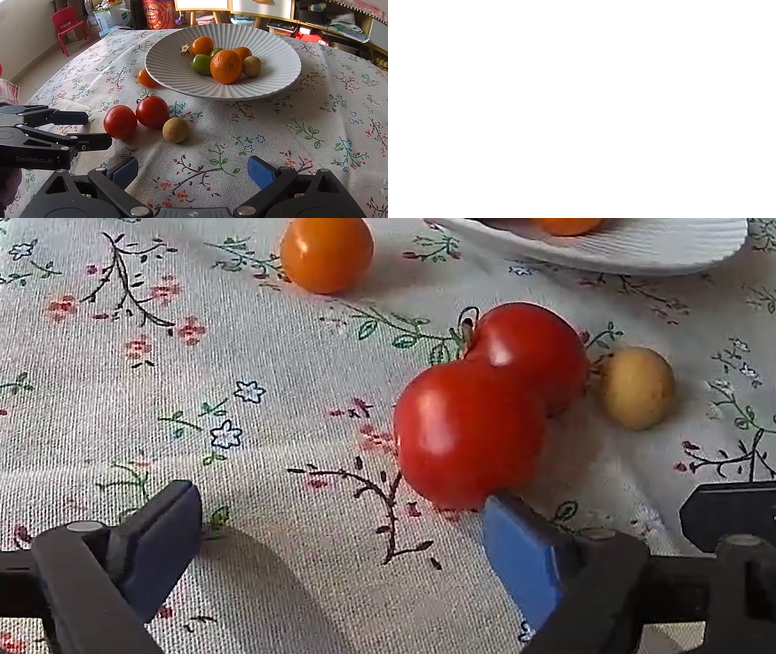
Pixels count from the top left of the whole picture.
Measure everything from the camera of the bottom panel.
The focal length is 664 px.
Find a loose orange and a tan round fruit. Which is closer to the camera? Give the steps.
Loose orange: pixel (325, 249), depth ≈ 21.3 cm
Tan round fruit: pixel (635, 388), depth ≈ 18.3 cm
Depths: 18.3 < 21.3
Closer to the camera: tan round fruit
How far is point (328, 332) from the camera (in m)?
0.21
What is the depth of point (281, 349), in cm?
20.4
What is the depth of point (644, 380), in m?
0.18
